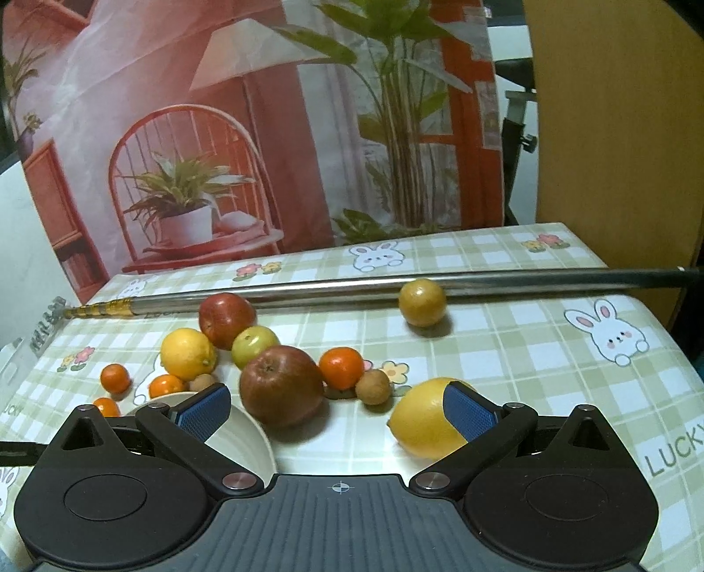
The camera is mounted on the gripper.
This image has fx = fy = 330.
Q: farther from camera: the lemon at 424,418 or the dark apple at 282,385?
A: the dark apple
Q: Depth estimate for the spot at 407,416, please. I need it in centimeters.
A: 19.5 cm
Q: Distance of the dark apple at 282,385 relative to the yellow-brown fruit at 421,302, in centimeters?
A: 14.7 cm
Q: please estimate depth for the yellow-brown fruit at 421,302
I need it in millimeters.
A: 297 mm
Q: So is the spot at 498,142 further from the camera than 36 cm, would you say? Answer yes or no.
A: yes
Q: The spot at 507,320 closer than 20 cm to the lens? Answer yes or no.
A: no
